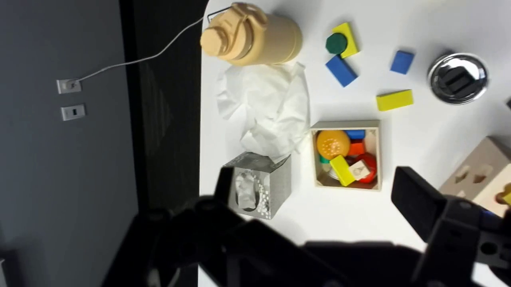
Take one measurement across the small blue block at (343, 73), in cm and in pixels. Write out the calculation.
True span ≈ 6.1 cm
Edge pixels: (331, 58), (351, 82)
Apparent span = sqrt((351 - 331)^2 + (82 - 58)^2) = 31 px
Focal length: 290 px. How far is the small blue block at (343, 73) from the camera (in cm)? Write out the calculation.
Distance from the camera = focal length * true span / apparent span = 290 * 6.1 / 31 = 57.1 cm
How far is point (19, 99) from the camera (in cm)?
126.5
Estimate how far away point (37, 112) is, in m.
1.334
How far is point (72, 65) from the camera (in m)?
1.426
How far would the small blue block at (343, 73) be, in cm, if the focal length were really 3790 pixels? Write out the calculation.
Distance from the camera = focal length * true span / apparent span = 3790 * 6.1 / 31 = 745.8 cm
